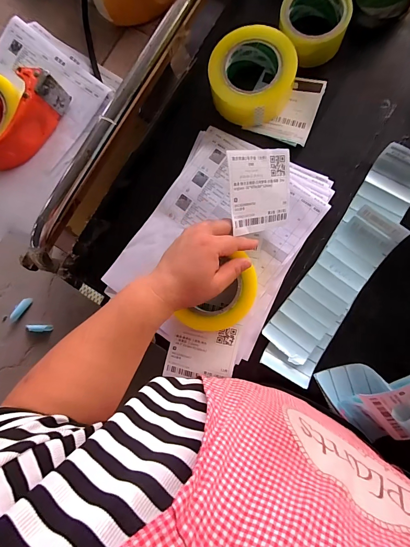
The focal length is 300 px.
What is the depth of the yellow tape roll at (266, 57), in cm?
44.9
